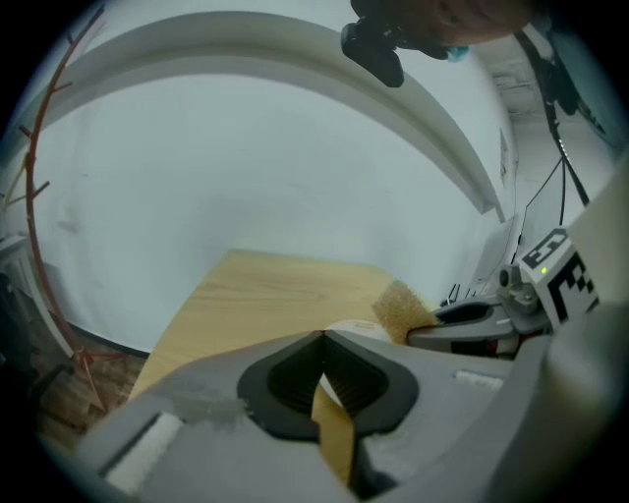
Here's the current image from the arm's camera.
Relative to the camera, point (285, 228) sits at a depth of 18.4in.
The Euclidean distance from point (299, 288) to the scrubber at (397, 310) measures 8.0in.
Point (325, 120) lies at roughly 14.7in from the camera.
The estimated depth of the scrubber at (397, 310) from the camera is 6.1in.
